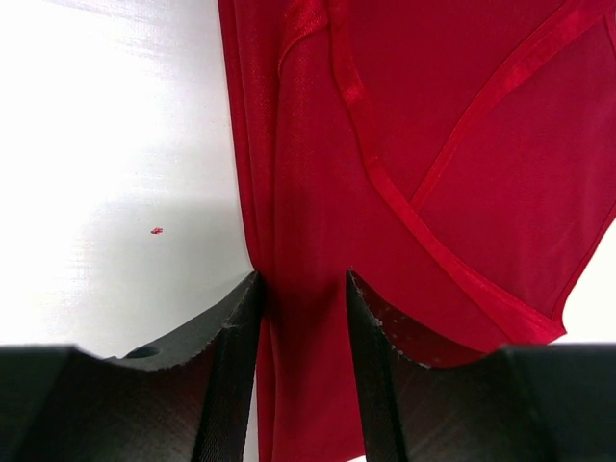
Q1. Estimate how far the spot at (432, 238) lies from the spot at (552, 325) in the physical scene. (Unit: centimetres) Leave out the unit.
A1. 13.0

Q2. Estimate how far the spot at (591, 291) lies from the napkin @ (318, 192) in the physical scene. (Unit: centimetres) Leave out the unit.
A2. 26.6

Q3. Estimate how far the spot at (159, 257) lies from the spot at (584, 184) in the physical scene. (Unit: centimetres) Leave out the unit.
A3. 25.9

